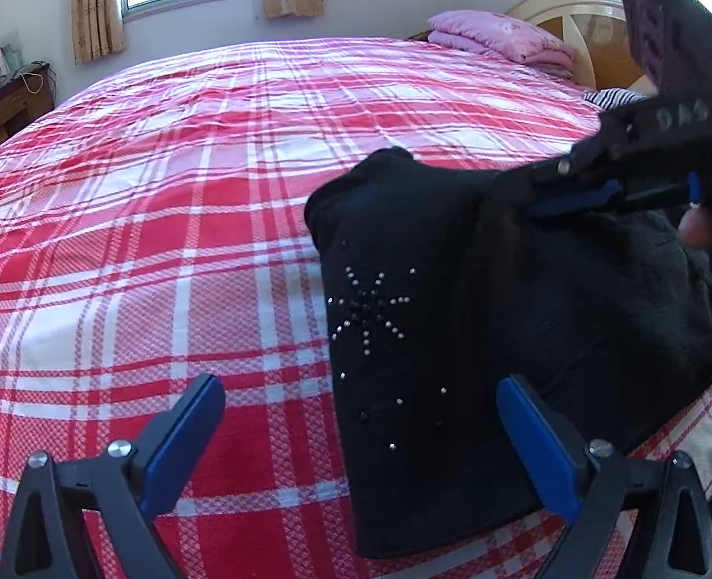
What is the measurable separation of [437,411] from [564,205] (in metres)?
0.124

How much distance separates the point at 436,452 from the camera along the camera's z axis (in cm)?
9.4

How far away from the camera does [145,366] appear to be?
0.122 metres

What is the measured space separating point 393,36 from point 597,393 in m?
2.447

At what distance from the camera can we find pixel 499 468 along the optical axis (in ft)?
0.290

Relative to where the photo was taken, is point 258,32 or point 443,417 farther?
point 258,32

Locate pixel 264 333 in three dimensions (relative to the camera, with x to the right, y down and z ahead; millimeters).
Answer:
(-40, 19, 143)

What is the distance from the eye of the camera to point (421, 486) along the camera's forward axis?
0.089 meters

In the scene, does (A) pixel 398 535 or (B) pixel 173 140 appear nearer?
(A) pixel 398 535

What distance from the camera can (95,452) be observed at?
9.5cm

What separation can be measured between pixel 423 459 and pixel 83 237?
0.234 metres

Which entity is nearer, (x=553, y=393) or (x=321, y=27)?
(x=553, y=393)

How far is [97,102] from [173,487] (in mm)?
744

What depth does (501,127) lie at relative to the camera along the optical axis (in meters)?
0.347

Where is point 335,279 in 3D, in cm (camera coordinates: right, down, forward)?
(-0.8, -0.4, 12.8)

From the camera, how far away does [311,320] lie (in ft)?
0.491

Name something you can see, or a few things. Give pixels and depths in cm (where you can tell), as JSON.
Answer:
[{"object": "striped pillow", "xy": [612, 97], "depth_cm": 61.9}, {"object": "headboard", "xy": [590, 9]}, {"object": "red plaid bed", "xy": [148, 235], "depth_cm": 17.4}, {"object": "pink folded blanket", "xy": [501, 36], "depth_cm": 88.9}]

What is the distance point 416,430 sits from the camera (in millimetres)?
98
